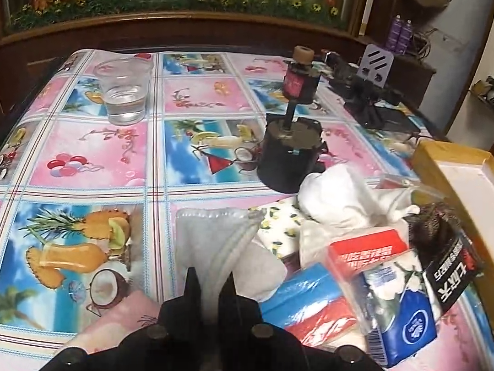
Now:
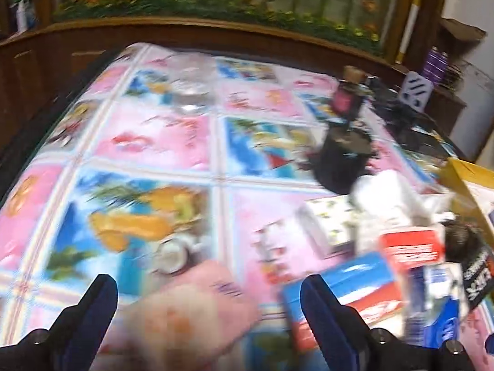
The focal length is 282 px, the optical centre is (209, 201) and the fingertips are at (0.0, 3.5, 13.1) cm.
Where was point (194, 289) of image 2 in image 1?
[119, 326]
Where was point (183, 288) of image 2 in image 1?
[108, 327]
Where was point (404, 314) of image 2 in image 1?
[360, 331]
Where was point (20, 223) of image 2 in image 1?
out of view
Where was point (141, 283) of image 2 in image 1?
[77, 318]
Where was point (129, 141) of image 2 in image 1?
[65, 164]
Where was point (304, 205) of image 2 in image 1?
[245, 214]
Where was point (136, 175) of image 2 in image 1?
[71, 201]
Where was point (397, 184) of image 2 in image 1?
[348, 180]
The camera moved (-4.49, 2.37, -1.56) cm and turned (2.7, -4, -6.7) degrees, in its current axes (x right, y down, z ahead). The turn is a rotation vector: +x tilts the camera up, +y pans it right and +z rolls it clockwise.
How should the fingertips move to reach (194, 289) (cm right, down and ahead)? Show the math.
In image 1: (119, 326)
Lens distortion: too large to triangulate
Depth by eye: about 17.3 cm
Right of the camera: about -1.0 cm
Down from the camera: about 5.6 cm
Offset = (right, down, depth) - fingertips = (-1.0, 5.6, 17.3) - (0.0, 3.5, 13.1) = (-1.0, 2.1, 4.2) cm
Between the fingers? no
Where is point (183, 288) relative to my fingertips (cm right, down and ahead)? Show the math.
In image 1: (108, 327)
Lens distortion: too large to triangulate
Depth by eye: about 17.1 cm
Right of the camera: about -1.6 cm
Down from the camera: about 5.5 cm
Offset = (right, down, depth) - fingertips = (-1.6, 5.5, 17.1) - (0.0, 3.5, 13.1) = (-1.6, 2.0, 4.0) cm
Between the fingers? no
